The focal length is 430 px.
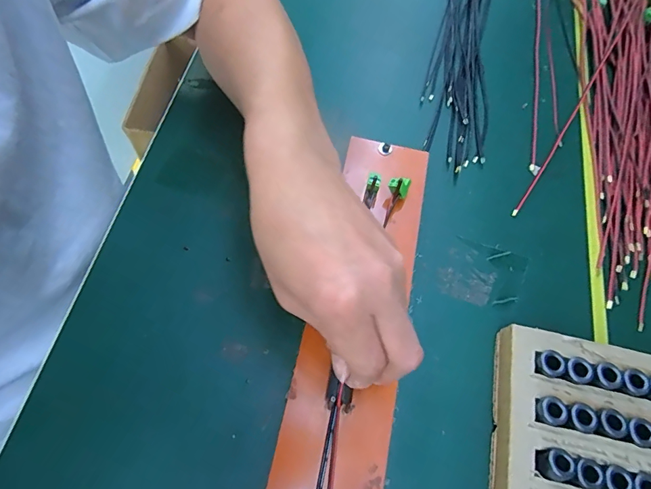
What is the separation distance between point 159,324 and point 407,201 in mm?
216

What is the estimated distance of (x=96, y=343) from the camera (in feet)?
1.00

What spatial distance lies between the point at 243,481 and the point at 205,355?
0.09 m

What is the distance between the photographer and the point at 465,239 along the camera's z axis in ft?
1.17

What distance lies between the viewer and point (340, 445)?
278 millimetres

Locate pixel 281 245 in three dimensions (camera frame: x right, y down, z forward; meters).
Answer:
(-0.023, 0.001, 0.226)

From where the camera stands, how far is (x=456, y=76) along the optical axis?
43.3 cm

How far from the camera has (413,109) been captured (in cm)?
41.9

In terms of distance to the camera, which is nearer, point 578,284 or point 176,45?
point 578,284

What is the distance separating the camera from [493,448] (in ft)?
0.94

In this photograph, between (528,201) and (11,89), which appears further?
(528,201)

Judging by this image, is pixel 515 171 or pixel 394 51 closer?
pixel 515 171

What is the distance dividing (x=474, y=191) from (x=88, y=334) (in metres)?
0.33

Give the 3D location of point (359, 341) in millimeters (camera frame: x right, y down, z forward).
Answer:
(18, 50, 221)

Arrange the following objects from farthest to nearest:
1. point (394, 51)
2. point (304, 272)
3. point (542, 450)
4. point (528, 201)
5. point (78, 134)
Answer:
point (394, 51) → point (528, 201) → point (78, 134) → point (542, 450) → point (304, 272)

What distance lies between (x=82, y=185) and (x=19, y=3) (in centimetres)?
12.7

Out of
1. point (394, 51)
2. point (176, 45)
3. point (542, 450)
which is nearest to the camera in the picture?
point (542, 450)

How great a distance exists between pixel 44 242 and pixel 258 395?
0.19 metres

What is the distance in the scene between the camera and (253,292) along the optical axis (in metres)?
0.33

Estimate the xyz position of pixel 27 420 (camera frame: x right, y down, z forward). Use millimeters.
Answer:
(-194, 114, 277)

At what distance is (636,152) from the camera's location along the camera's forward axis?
1.308 feet

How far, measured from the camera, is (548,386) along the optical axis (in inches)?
11.18

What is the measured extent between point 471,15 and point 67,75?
1.322 feet
